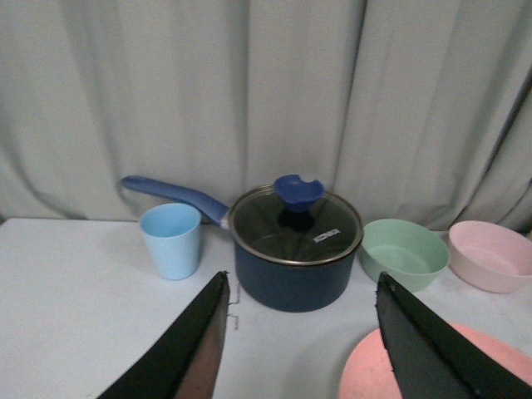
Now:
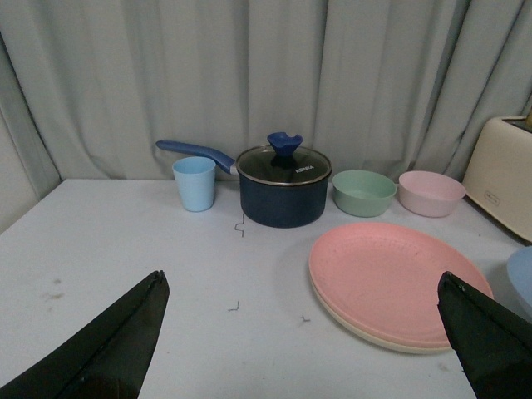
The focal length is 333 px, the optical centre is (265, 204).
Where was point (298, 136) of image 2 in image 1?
[316, 183]
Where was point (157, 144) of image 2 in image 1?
[123, 182]
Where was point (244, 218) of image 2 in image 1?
[240, 292]
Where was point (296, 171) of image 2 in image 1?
[314, 240]
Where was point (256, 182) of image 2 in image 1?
[258, 257]
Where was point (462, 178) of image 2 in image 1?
[529, 230]
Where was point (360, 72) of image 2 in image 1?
[408, 94]
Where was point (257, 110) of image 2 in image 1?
[259, 142]
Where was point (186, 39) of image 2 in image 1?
[157, 42]
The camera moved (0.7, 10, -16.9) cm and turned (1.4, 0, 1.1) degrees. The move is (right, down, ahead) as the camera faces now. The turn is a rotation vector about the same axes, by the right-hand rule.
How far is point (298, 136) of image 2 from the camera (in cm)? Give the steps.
Match in image 1: (316, 183)
Lens distortion: small
Without the rotation = (316, 183) rotated by (-1.4, 0, -1.1) degrees = (316, 190)
Disparity in y = 190 - 136 = 54 px
Pixels from centre = 190 - 204 = -14 px
Depth = (focal length * move down - pixels from centre * move ahead) / disparity = (333 * 10 - (-14) * (-16.9)) / 54 = (3330 - 236.6) / 54 = 3093.4 / 54 = 57.3 cm
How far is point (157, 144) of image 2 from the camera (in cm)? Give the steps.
Match in image 1: (123, 182)
Lens distortion: small
Without the rotation = (123, 182) rotated by (-1.4, 0, -1.1) degrees = (123, 193)
Disparity in y = 193 - 144 = 49 px
Pixels from centre = 193 - 204 = -11 px
Depth = (focal length * move down - pixels from centre * move ahead) / disparity = (333 * 10 - (-11) * (-16.9)) / 49 = (3330 - 185.9) / 49 = 3144.1 / 49 = 64.2 cm
